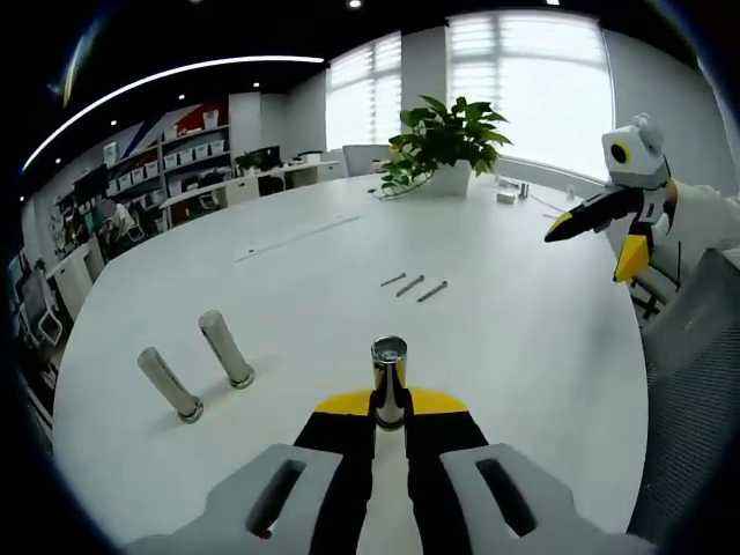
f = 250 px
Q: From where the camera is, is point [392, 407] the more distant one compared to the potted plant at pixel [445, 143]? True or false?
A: false
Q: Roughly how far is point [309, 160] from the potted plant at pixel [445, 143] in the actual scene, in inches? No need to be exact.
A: Estimated: 124 inches.
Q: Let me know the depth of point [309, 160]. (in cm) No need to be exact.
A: Somewhere near 319 centimetres.
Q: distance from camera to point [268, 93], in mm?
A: I'd estimate 3586 millimetres.
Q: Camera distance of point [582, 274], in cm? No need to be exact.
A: About 32 centimetres.
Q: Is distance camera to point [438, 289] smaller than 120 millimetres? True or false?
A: false
